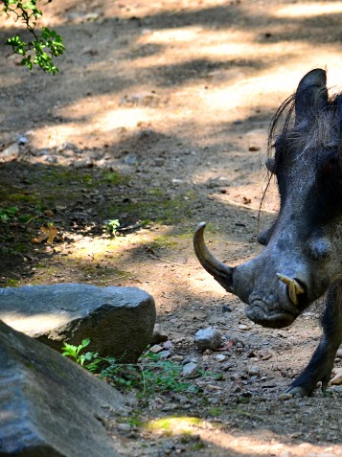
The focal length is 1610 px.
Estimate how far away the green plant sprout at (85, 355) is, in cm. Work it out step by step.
Edges: (65, 342), (107, 367)
Physical span ≈ 21.3 cm
Span in pixels = √((107 − 65)² + (367 − 342)²) = 49 px
Depth = focal length × physical span ÷ span in pixels = 1610 × 21.3 ÷ 49 = 699.9 cm
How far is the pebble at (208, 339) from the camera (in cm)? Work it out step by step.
Edges: (193, 339), (222, 339)
Physical span ≈ 16.0 cm
Span in pixels = 222 − 193 = 29 px
Depth = focal length × physical span ÷ span in pixels = 1610 × 16.0 ÷ 29 = 888.3 cm
